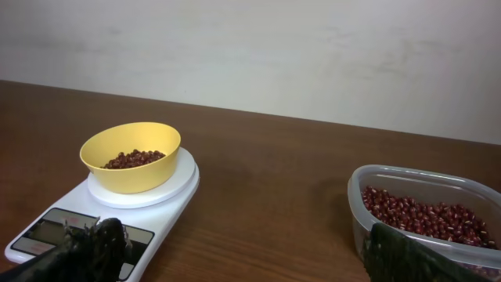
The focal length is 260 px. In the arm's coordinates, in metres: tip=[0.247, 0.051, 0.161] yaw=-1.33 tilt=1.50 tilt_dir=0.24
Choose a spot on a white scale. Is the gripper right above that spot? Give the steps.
White scale: pixel (146, 211)
Where the gripper would land: below the image
Error right in the image ≈ -0.120 m
Error up in the image ≈ 0.161 m
Image right, in the arm's axes = (cos(yaw), sin(yaw)) = (cos(-1.33), sin(-1.33)) = (0.238, -0.971)
Image up, in the arm's axes = (-sin(yaw), cos(yaw)) = (0.971, 0.238)
Move = error right × image right + error up × image up = -0.120 × (0.238, -0.971) + 0.161 × (0.971, 0.238) = (0.128, 0.155) m
Target = tip + move = (0.247, 0.051) + (0.128, 0.155) = (0.375, 0.206) m
Distance to move = √(0.128² + 0.155²) = 0.201 m
Lined up (within 0.02 m)? 0.201 ≥ 0.02, so no
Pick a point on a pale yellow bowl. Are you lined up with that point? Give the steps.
Pale yellow bowl: pixel (145, 136)
Where the gripper would land: below the image
Error right in the image ≈ -0.152 m
Error up in the image ≈ 0.268 m
Image right, in the arm's axes = (cos(yaw), sin(yaw)) = (cos(-1.33), sin(-1.33)) = (0.238, -0.971)
Image up, in the arm's axes = (-sin(yaw), cos(yaw)) = (0.971, 0.238)
Move = error right × image right + error up × image up = -0.152 × (0.238, -0.971) + 0.268 × (0.971, 0.238) = (0.224, 0.211) m
Target = tip + move = (0.247, 0.051) + (0.224, 0.211) = (0.471, 0.262) m
Distance to move = √(0.224² + 0.211²) = 0.308 m
Lined up (within 0.02 m)? 0.308 ≥ 0.02, so no
